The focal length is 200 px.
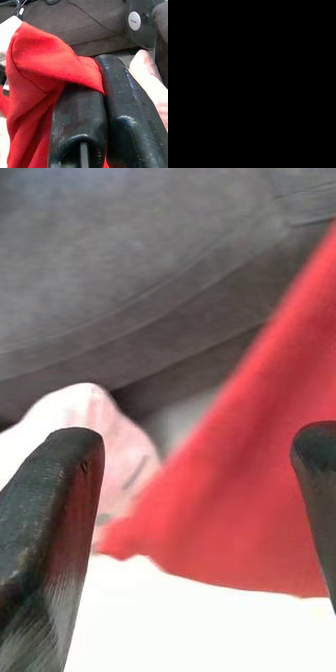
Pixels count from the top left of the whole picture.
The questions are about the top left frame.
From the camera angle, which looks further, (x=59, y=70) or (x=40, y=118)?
(x=40, y=118)

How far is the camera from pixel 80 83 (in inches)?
2.55

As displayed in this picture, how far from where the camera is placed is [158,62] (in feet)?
2.774

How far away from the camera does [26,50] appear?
0.212 feet

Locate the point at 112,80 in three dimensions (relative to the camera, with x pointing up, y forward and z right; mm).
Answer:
(1, 65, 9)

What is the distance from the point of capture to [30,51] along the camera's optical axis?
6.5cm

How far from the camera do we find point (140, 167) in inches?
2.67

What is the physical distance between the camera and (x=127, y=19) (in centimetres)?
117.4

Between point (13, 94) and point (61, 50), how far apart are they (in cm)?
2.8

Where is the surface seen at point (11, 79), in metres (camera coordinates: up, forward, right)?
(0.002, 0.071, -0.026)

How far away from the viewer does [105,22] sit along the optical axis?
1.168m

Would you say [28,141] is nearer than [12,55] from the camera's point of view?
No

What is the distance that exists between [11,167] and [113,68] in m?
0.080

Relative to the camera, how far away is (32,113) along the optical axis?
89mm

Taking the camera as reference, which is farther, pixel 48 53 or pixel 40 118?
pixel 40 118

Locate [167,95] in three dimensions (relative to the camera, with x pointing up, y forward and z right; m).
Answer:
(-0.043, 0.724, 0.305)

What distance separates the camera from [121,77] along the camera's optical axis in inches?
2.62

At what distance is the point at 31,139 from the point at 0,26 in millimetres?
187
